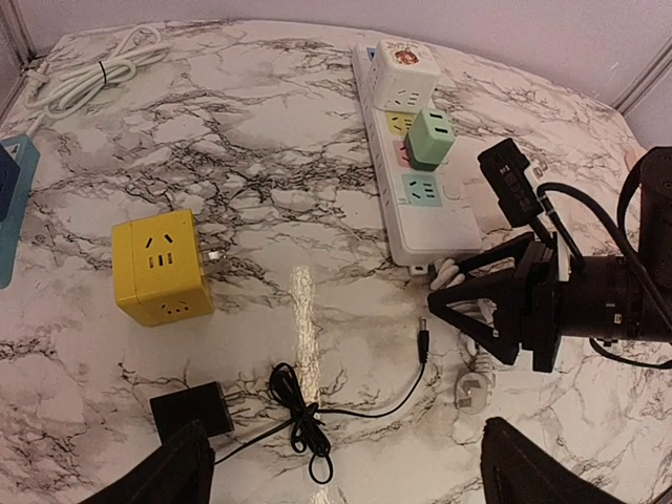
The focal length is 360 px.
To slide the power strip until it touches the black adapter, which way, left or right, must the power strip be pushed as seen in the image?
Left.
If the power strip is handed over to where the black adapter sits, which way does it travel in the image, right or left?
Left.
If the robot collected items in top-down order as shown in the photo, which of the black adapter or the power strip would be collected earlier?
The power strip.
